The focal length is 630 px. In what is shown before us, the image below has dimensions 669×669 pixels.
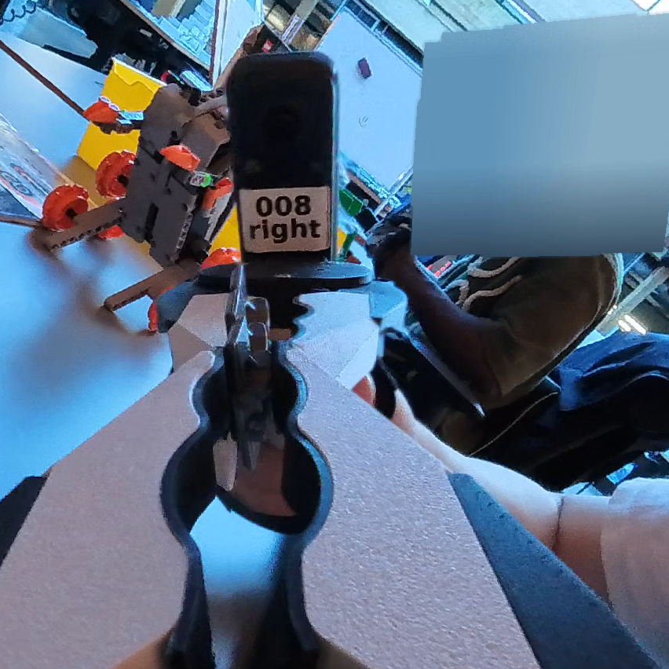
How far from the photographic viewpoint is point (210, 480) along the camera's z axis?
0.338 feet

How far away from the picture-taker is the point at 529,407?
4.326 feet

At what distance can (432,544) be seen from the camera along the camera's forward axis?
82 mm

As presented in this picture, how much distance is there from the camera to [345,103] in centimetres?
411.3

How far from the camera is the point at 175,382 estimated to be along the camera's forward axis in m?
0.114

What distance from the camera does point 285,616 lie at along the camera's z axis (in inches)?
10.27
